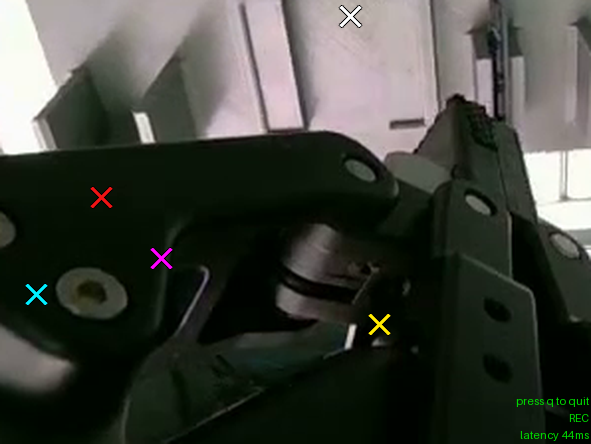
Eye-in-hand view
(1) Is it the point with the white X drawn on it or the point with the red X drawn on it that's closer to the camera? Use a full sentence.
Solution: Between the point with the white X drawn on it and the point with the red X drawn on it, the lens is nearest to the point with the red X drawn on it.
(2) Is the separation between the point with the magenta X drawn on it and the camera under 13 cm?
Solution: yes
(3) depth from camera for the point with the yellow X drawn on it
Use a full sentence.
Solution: The camera's distance to the point with the yellow X drawn on it comes out to 11.2 cm.
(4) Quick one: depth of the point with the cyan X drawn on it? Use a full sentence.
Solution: The distance between the lens and the point with the cyan X drawn on it is 7.8 cm.
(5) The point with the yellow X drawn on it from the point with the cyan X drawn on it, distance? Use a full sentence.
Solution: The actual distance between the point with the yellow X drawn on it and the point with the cyan X drawn on it is close to 5.0 cm.
